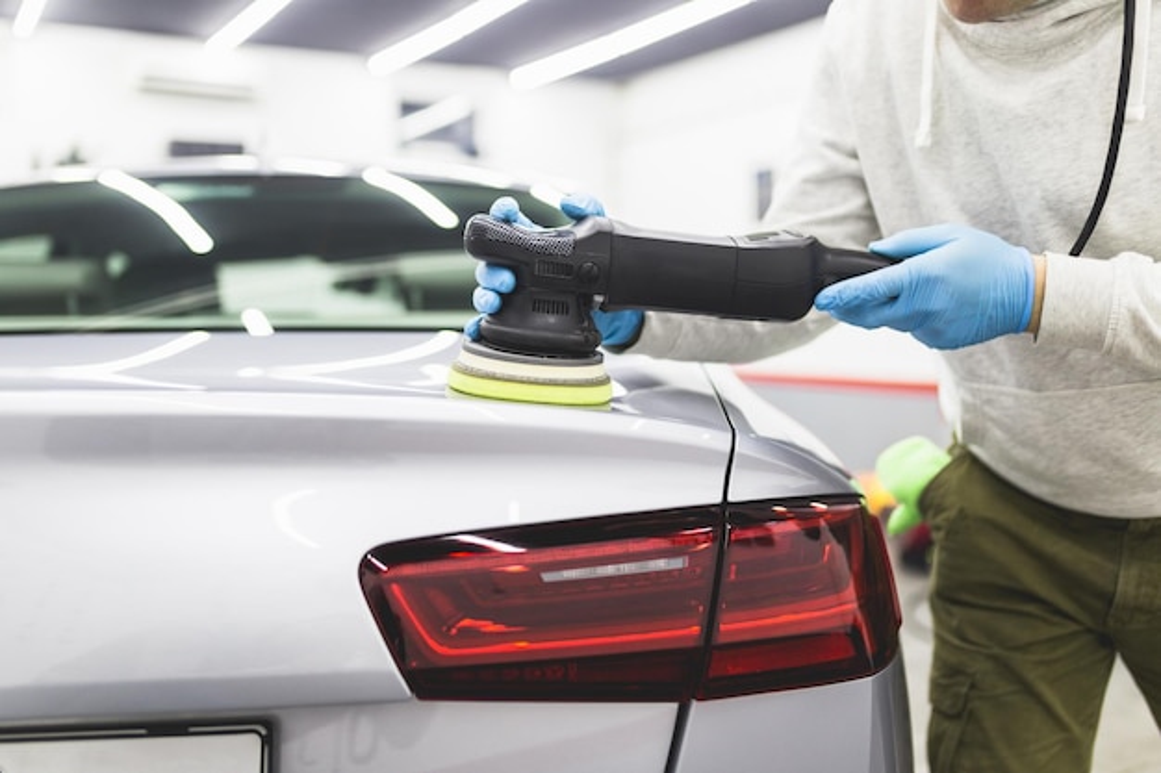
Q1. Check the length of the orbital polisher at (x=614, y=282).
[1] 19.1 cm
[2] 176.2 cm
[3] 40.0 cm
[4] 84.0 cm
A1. 3

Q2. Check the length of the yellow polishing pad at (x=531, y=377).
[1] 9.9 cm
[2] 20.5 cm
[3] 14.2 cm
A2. 3

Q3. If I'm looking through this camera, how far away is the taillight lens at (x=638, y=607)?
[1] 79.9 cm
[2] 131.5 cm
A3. 2

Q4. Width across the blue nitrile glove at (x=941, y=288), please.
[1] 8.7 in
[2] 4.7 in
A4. 2

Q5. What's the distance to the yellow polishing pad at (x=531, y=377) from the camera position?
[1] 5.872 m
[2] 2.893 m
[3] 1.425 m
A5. 3

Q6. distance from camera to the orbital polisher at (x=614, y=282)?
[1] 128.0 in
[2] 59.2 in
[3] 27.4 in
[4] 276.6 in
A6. 2

